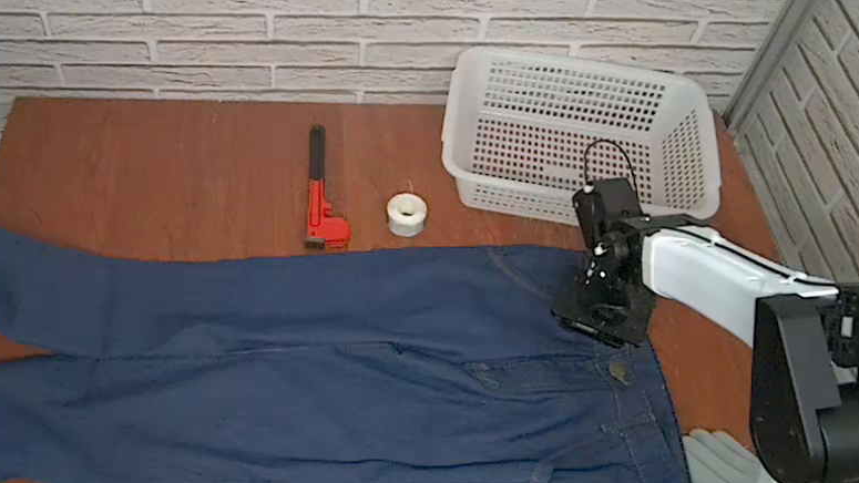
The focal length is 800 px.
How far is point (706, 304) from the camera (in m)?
0.65
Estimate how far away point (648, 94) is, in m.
1.18
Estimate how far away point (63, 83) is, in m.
1.25
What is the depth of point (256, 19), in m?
1.16
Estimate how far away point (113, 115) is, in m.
1.24
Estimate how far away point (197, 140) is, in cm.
121.3
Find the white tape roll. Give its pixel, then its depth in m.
(408, 215), 1.100 m
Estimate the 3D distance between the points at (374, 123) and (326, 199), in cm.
18.5
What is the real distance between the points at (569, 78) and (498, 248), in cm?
29.6
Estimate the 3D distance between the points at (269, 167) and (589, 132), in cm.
49.1
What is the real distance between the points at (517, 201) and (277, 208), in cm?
32.7
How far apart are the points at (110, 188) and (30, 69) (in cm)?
24.1
